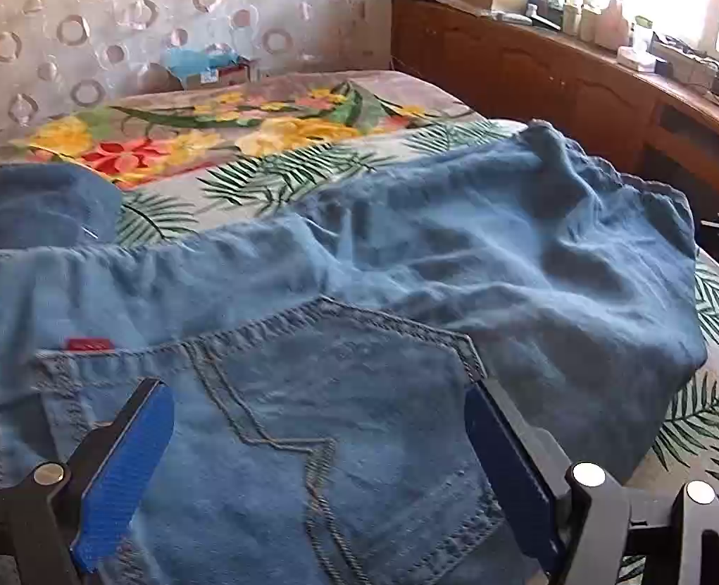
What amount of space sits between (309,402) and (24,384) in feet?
0.381

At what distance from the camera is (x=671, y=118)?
1024 millimetres

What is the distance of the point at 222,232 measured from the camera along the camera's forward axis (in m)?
0.234

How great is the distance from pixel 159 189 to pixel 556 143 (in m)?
0.373

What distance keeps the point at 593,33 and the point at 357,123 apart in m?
1.168

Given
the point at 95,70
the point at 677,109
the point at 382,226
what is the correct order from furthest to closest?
the point at 95,70 > the point at 677,109 > the point at 382,226

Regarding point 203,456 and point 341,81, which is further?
point 341,81

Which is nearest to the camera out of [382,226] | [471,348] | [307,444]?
[307,444]

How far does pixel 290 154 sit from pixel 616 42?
1591 mm

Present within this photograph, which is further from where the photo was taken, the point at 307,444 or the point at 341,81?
the point at 341,81

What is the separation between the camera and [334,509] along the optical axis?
0.452 feet

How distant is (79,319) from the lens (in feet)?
0.513

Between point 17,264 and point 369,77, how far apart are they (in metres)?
1.507

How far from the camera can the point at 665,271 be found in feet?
0.865

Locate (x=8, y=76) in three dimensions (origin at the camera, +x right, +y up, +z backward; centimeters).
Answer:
(-149.0, 92.1, -122.7)

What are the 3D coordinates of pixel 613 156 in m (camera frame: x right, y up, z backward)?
(0.891, 0.452, -1.265)

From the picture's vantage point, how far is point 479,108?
5.588 feet

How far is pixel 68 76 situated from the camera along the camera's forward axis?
54.84 inches

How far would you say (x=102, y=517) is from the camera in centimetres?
6.3

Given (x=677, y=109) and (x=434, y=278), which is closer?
(x=434, y=278)

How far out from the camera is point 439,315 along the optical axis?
20.5 centimetres

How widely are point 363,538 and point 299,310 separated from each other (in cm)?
10.8

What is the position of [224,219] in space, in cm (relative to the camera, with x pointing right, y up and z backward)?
(-10.1, 5.5, -31.4)
